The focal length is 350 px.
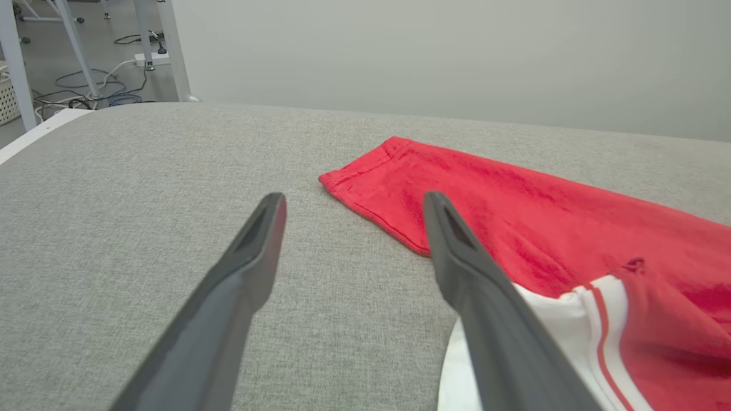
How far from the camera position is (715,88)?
60.0cm

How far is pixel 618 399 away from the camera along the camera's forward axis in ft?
0.609

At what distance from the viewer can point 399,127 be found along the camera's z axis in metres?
0.393

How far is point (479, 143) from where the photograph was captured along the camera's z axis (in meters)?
0.374

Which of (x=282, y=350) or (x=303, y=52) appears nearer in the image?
(x=282, y=350)

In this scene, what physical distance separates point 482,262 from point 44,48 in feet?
7.349

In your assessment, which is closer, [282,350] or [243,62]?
[282,350]

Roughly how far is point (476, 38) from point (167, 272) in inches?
22.60

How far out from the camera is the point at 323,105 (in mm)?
672

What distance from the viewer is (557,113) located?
654mm

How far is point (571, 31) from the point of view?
557 millimetres

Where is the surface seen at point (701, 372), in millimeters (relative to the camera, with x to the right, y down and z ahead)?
(177, 88, 192)

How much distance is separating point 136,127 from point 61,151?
72 mm

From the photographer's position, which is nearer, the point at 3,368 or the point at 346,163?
the point at 3,368

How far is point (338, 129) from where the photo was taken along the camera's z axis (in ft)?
1.230

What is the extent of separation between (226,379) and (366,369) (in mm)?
131

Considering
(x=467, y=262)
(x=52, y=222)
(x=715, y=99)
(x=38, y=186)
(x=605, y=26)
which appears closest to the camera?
(x=467, y=262)

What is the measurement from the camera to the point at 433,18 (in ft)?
1.825

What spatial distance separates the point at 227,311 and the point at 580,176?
0.356m

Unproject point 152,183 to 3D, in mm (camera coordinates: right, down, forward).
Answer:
(-178, -19, 278)

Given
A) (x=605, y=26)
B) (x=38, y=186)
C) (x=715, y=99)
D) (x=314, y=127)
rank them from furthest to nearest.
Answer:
(x=715, y=99)
(x=605, y=26)
(x=314, y=127)
(x=38, y=186)

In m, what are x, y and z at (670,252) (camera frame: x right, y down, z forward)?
(0.195, 0.030, 0.232)

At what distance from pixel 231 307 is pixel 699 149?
22.80 inches
